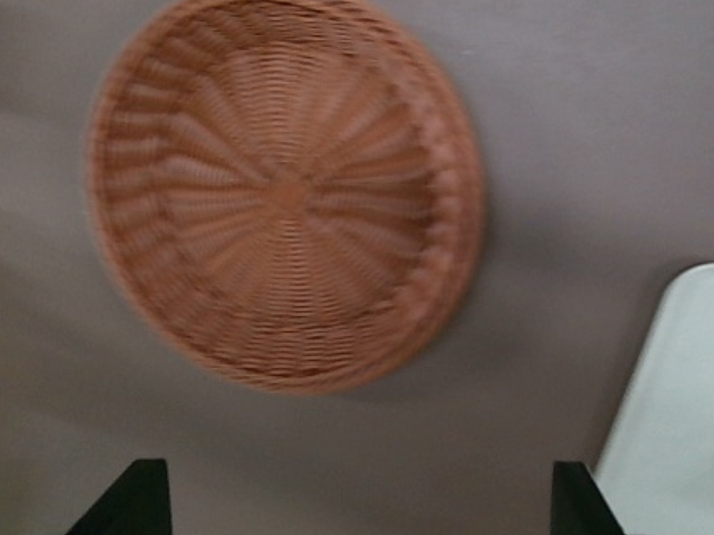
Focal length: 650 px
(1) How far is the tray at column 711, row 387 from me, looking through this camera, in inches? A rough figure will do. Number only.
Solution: 18
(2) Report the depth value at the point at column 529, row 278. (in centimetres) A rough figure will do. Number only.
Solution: 48
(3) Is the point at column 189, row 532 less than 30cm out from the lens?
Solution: No
